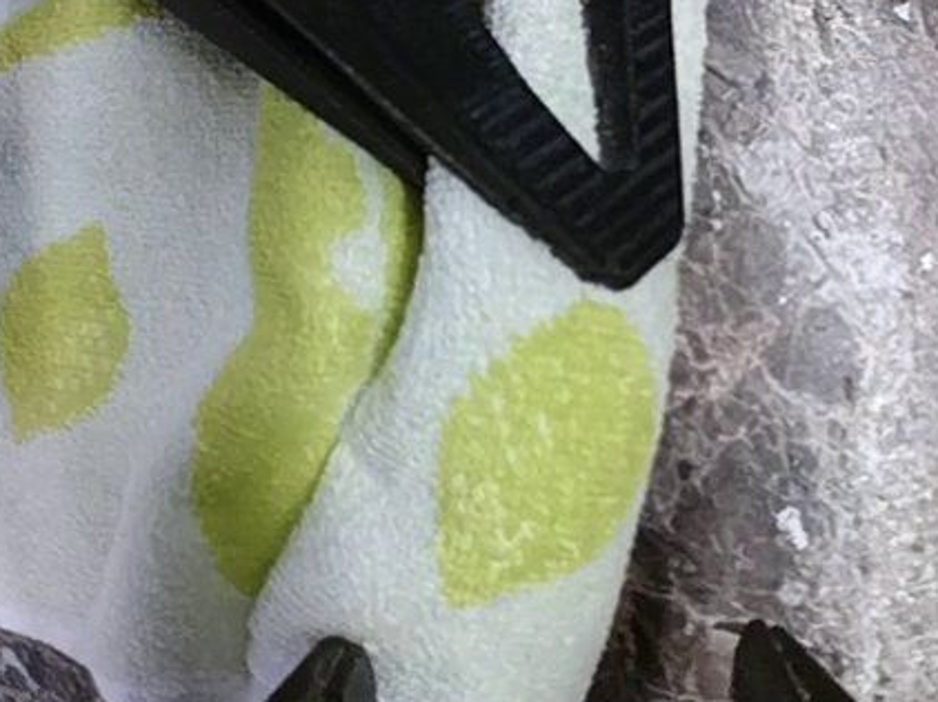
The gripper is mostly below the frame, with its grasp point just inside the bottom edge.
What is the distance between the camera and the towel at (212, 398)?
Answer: 10.9 cm
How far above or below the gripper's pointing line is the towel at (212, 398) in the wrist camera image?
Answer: 2.4 cm up
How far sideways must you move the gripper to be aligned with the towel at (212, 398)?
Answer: 5.2 cm to the left
